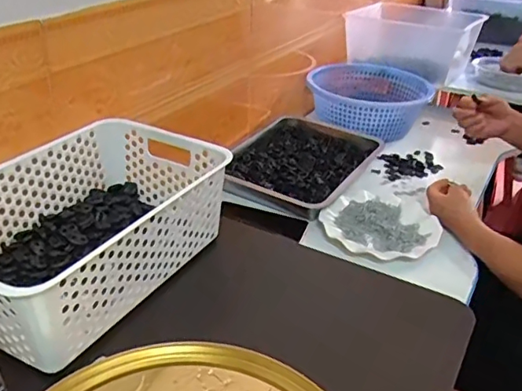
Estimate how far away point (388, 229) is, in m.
0.857
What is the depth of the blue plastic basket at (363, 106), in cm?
122.3
